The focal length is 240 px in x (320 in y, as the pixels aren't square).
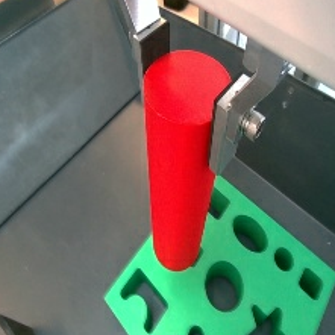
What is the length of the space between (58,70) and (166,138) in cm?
46.6

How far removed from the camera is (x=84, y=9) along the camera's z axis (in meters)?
0.53

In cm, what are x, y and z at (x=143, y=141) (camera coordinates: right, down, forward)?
(-5.3, -4.2, 52.0)

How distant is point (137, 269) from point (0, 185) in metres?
0.31

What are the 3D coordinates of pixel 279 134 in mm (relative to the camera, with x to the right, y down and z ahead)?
(183, -41, 381)

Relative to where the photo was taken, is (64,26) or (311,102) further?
(64,26)

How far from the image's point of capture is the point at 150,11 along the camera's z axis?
13.6cm

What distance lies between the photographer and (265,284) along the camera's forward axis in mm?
317

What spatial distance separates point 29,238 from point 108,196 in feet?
0.50

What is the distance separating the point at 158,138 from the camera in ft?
0.44

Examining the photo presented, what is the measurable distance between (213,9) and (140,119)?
0.48 m

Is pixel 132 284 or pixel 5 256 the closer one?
pixel 132 284

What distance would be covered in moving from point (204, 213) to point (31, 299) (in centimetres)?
35.2

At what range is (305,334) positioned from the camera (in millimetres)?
285

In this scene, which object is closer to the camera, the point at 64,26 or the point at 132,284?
the point at 132,284

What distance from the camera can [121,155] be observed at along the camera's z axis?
1.663ft

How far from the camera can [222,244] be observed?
34.8 cm

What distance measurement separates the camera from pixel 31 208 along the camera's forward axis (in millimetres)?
467

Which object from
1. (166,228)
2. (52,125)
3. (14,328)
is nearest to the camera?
(166,228)

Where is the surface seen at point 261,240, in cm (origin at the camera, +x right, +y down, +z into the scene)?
(14.9, 8.7, 36.8)

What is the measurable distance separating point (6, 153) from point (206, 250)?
1.320ft

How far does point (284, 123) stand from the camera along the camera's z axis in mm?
367

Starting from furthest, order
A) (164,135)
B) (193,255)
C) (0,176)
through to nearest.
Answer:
(0,176) → (193,255) → (164,135)
